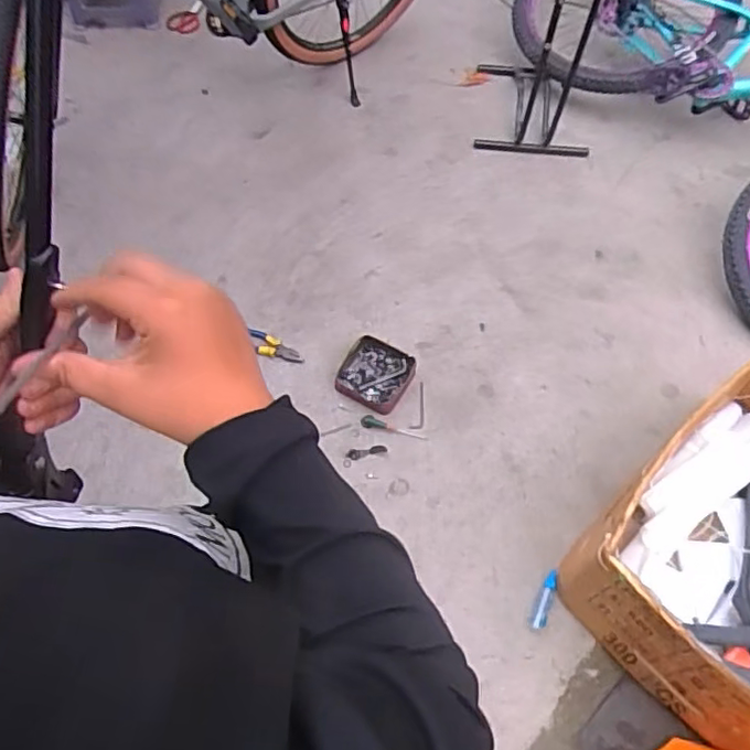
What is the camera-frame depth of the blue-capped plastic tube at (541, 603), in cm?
131.0
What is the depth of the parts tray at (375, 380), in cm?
154.7
